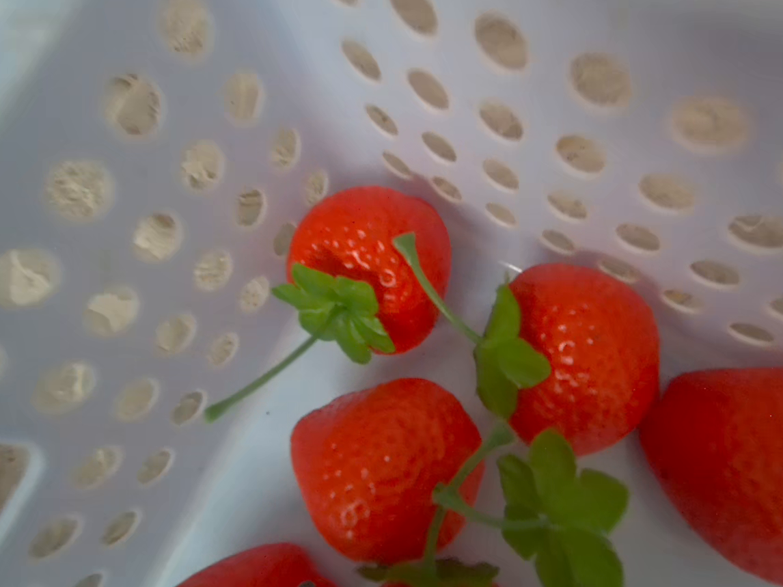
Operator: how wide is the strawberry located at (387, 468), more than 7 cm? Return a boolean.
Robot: False
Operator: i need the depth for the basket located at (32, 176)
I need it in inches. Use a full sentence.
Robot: The basket located at (32, 176) is at a depth of 2.5 in.
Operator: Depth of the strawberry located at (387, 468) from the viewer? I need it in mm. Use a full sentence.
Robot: In camera coordinates, the strawberry located at (387, 468) has a depth of 87 mm.
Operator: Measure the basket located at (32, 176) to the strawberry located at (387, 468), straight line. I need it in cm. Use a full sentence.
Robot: The Euclidean distance from the basket located at (32, 176) to the strawberry located at (387, 468) measures 6.7 cm.
